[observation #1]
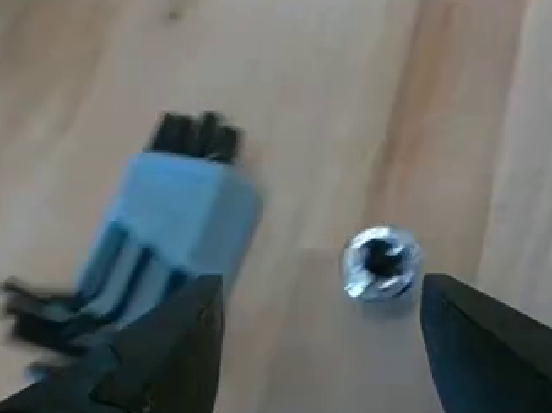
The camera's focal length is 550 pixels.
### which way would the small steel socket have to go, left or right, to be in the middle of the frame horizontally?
Left.

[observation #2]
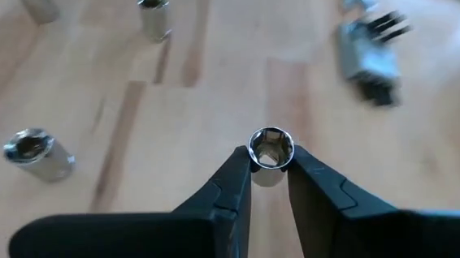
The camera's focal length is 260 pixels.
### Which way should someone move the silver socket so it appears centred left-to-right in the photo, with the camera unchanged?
Right.

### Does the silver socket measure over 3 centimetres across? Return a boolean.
False

